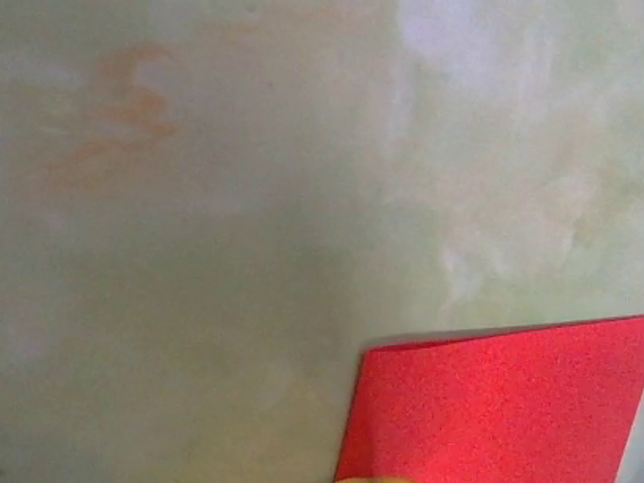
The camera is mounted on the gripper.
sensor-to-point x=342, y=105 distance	0.071 m.
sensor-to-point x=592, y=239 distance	0.112 m.
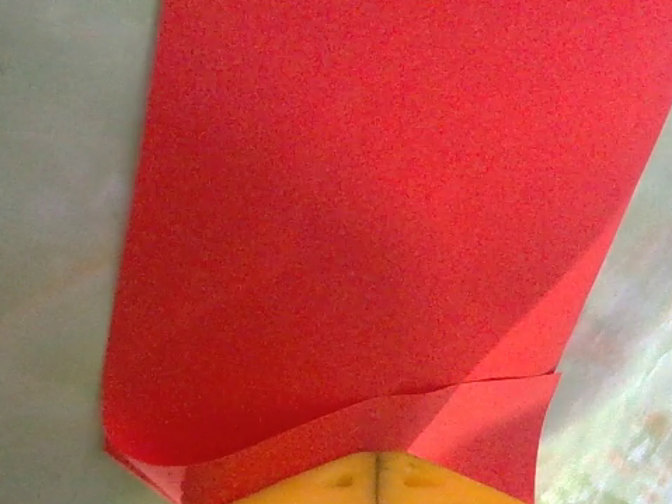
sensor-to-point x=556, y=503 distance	0.167 m.
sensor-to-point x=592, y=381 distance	0.148 m.
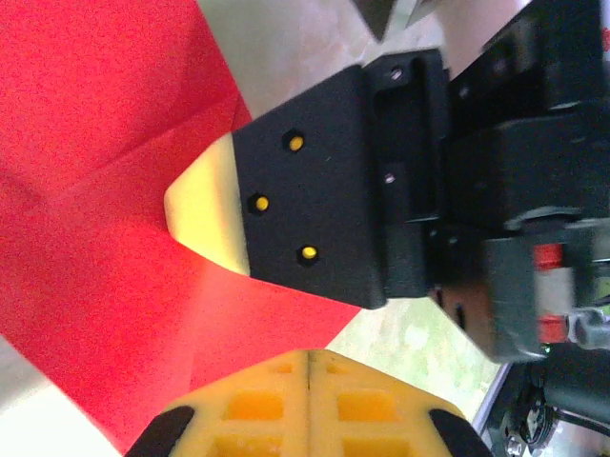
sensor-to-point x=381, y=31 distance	0.128 m.
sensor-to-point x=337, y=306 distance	0.176 m.
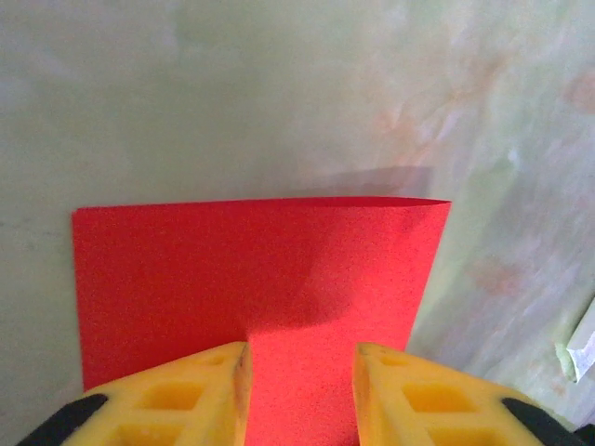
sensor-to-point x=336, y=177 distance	0.095 m.
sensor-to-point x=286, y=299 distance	0.095 m.
